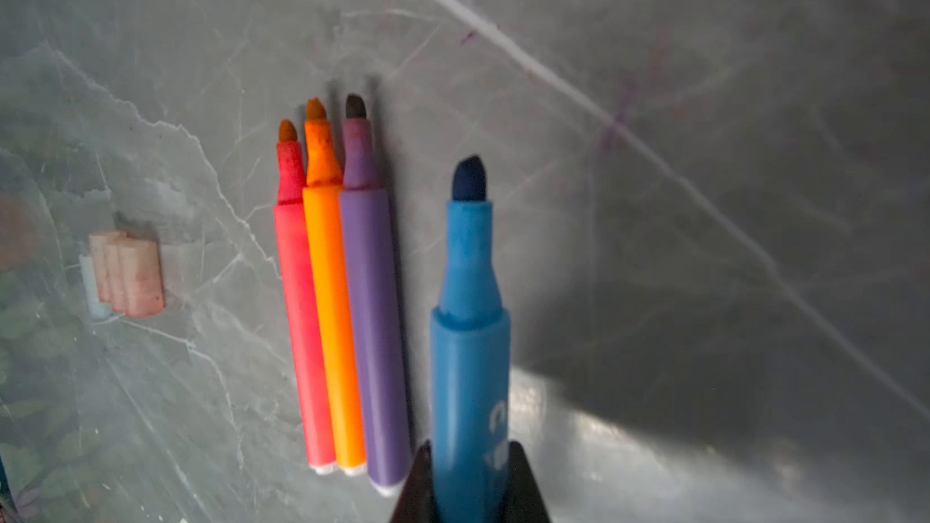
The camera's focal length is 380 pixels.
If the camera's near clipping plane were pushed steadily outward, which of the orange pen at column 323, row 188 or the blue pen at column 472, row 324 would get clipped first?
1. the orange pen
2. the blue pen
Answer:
2. the blue pen
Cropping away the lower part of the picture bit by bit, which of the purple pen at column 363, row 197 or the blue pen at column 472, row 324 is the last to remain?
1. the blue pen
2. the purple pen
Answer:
2. the purple pen
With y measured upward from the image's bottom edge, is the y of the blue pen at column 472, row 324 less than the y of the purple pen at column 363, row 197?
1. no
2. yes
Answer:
2. yes
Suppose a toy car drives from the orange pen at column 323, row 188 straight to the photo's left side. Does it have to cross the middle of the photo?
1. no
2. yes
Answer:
1. no
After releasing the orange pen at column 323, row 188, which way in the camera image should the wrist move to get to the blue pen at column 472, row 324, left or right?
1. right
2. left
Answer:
1. right
